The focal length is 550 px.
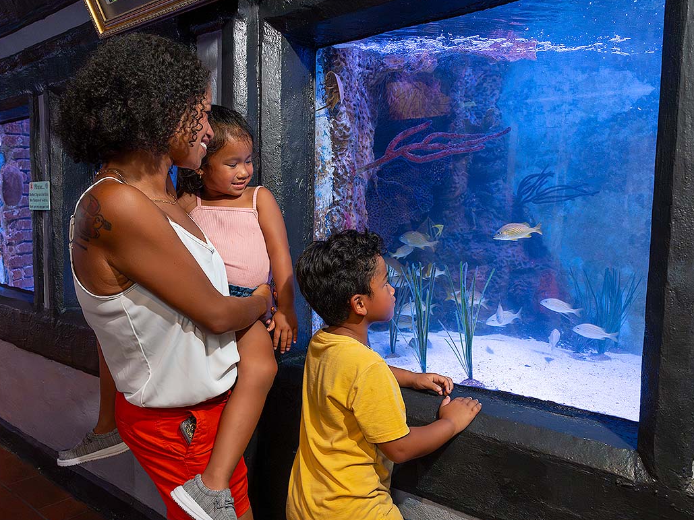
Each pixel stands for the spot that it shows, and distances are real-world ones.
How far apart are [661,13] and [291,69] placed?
1334 mm

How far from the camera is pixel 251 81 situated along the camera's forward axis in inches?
86.5

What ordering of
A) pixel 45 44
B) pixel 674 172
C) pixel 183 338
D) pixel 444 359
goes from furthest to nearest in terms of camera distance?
pixel 45 44, pixel 444 359, pixel 183 338, pixel 674 172

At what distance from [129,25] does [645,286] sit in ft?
7.89

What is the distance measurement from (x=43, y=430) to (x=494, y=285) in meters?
3.26

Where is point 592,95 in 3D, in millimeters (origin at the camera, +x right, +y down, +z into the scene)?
(859, -577, 1913)

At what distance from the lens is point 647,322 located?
1.41m

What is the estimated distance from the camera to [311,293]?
1.59 m

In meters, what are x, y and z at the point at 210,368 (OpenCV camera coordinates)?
(-0.40, 0.32, 1.61)

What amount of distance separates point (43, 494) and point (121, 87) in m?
3.03

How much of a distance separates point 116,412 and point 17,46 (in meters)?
3.07

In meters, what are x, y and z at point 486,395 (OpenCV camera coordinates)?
(0.49, 0.47, 1.91)

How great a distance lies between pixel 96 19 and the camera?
8.61 ft

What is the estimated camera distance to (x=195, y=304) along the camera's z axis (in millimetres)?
1456

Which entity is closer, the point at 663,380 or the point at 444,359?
the point at 663,380

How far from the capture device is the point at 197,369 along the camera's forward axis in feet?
5.13

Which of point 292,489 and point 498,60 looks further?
point 498,60

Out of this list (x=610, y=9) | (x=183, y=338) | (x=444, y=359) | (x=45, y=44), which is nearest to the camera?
(x=183, y=338)

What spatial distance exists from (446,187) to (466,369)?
0.76 meters

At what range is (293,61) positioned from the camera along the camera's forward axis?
2246 mm

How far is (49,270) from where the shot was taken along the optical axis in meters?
3.54

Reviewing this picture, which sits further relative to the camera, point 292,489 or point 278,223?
point 278,223

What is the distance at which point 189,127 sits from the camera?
1.54 m
